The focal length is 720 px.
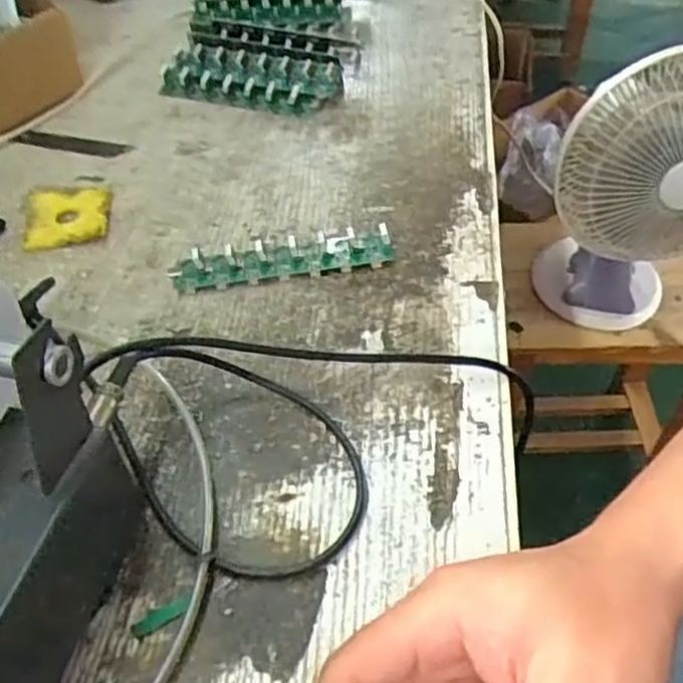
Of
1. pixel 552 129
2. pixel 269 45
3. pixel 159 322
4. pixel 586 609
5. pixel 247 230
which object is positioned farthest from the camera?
pixel 552 129

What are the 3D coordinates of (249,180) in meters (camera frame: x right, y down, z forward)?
(-0.066, -0.116, 0.519)

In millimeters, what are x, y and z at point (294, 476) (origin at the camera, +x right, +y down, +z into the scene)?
(-23, 68, 362)

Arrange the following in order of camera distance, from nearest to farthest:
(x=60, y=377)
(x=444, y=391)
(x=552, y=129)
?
(x=60, y=377) → (x=444, y=391) → (x=552, y=129)

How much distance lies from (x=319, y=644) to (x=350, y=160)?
0.34 m

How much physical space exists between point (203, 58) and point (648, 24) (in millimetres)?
1684

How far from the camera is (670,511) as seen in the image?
277mm

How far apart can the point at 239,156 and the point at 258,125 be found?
4.6cm

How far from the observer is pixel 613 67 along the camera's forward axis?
6.303 ft

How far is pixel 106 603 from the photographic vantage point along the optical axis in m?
0.32

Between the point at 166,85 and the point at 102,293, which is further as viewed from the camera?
the point at 166,85

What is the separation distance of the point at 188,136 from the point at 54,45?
13.6 cm

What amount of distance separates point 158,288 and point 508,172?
0.84 metres

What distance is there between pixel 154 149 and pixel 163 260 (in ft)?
0.43

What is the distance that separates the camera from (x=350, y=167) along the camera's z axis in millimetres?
526

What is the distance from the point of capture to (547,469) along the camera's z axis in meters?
1.06

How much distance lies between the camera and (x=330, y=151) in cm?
53.7

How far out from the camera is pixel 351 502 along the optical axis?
350mm

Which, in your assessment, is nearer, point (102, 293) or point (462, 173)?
point (102, 293)

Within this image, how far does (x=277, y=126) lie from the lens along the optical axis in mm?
565

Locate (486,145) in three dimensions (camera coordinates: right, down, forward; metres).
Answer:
(0.108, -0.147, 0.539)

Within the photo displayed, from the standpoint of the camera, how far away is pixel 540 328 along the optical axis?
2.735ft

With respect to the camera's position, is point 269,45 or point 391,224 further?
point 269,45
